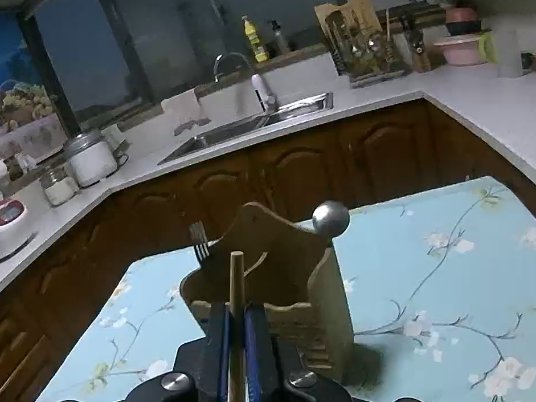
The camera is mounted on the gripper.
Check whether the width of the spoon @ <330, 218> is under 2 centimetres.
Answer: No
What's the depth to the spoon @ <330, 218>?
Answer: 31.4 centimetres
